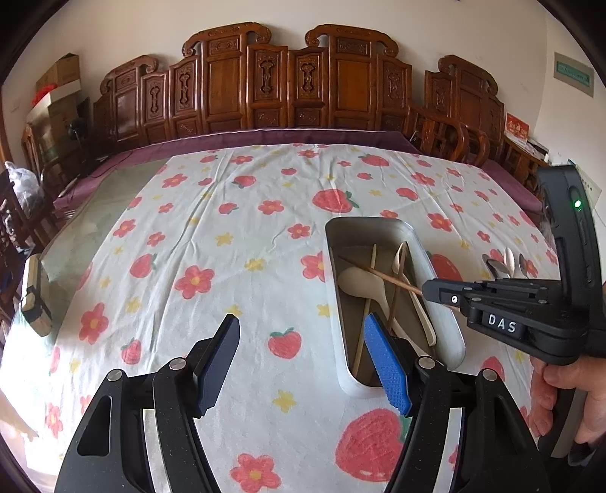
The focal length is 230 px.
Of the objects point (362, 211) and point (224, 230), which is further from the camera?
point (362, 211)

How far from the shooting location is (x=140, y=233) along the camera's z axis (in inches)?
13.91

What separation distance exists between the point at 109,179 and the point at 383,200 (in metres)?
0.82

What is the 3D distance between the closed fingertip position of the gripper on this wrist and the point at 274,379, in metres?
0.12

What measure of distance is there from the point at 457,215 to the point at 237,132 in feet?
3.54

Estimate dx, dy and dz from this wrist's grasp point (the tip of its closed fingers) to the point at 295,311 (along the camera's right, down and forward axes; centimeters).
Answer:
(-0.8, 2.7, 13.1)

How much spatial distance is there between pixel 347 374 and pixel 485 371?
11.8 centimetres

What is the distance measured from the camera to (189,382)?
2.71 inches

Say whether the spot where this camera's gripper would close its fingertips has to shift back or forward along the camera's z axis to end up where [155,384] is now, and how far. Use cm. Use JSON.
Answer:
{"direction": "back", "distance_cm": 7.0}

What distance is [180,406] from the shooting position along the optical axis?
0.178 feet

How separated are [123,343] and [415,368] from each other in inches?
12.18

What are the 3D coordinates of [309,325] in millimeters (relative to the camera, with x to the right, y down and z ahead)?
(8, 74, 250)

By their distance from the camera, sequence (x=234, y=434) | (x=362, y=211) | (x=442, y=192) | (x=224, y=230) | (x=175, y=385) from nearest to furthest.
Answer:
(x=175, y=385) → (x=234, y=434) → (x=224, y=230) → (x=362, y=211) → (x=442, y=192)

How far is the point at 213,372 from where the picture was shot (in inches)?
3.17

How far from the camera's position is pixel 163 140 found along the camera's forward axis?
110.3 cm

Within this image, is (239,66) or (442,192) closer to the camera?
(442,192)

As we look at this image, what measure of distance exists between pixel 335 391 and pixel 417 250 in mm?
194

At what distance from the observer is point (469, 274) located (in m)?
0.30

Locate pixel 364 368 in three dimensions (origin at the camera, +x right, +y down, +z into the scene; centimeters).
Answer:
(6.3, 11.2, 21.4)

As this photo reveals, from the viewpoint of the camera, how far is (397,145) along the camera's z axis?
964 mm

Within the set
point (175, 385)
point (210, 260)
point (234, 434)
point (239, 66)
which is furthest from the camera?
point (239, 66)

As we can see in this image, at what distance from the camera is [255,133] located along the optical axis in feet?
3.40

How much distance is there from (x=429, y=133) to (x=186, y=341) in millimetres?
1184

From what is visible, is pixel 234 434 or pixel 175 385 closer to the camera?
pixel 175 385

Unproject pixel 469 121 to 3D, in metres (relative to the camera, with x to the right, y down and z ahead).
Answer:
(1.077, -0.882, 1.020)

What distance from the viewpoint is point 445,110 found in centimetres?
101.2

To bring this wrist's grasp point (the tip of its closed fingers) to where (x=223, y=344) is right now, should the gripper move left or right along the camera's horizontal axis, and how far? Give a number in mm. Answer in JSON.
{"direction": "left", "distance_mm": 35}
